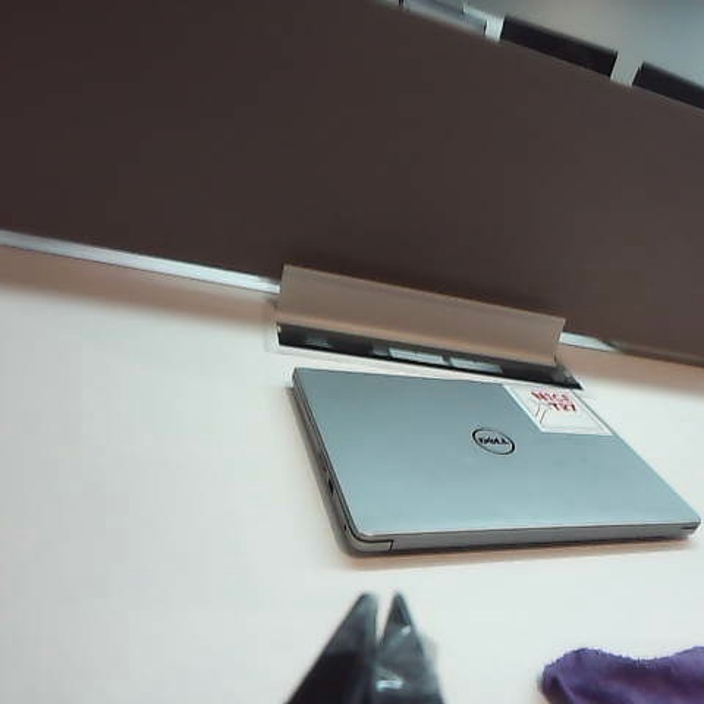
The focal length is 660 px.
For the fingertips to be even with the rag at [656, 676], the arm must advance 195 millimetres.
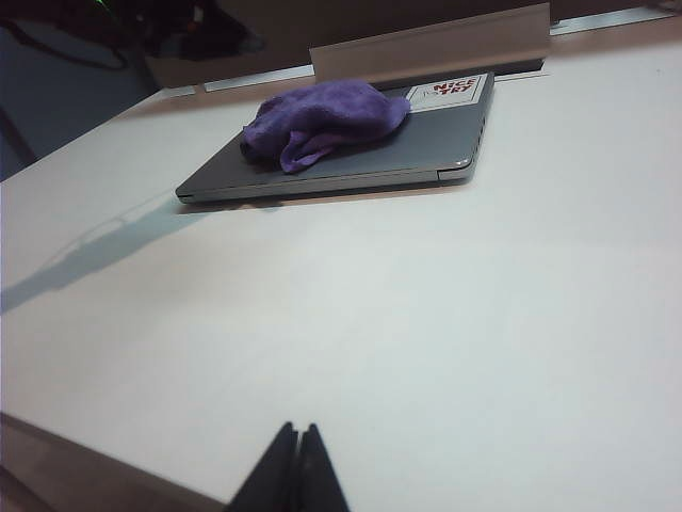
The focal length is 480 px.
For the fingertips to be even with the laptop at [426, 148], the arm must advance 378 millimetres.
